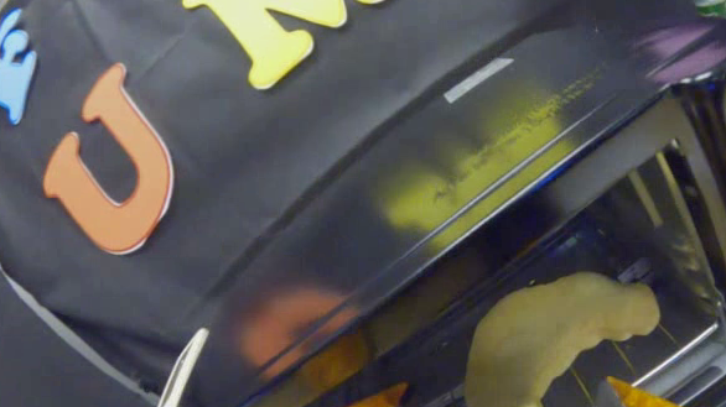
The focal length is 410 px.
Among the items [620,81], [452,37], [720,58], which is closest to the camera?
[720,58]

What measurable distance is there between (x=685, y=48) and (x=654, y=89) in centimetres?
3.6

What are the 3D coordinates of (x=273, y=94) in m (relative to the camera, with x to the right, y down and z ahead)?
(-0.156, -0.195, 0.614)

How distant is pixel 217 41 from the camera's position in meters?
0.59

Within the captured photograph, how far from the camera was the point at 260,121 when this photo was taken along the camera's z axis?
0.63 meters

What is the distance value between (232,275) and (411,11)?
585 mm

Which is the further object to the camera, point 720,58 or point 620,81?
point 620,81

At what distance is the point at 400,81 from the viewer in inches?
23.04

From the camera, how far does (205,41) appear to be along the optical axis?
1.956ft

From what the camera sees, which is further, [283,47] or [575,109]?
[283,47]

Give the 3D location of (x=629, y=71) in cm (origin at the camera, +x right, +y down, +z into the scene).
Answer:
(8.1, -5.2, 10.1)

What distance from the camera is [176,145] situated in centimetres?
65.2

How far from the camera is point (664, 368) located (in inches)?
5.62

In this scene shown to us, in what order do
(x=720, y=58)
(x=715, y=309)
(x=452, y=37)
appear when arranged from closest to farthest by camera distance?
(x=720, y=58) < (x=715, y=309) < (x=452, y=37)

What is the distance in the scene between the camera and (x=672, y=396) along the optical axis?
0.13 meters

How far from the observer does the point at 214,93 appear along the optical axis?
0.62 metres

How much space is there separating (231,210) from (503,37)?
1.794 ft

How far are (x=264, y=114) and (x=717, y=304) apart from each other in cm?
63.6

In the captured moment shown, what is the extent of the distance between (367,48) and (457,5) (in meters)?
0.16

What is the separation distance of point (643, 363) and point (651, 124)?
0.16m

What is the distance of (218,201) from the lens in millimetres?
676

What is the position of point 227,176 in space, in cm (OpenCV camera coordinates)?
(-23.9, -5.5, 66.1)

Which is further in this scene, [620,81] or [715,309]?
[715,309]
